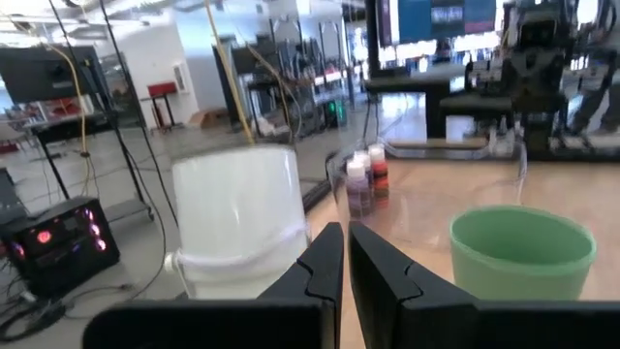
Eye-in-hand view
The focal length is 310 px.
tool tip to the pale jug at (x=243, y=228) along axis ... 102 millimetres
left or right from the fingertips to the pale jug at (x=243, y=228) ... left
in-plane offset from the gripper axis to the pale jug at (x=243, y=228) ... 60 millimetres left / 55 millimetres down
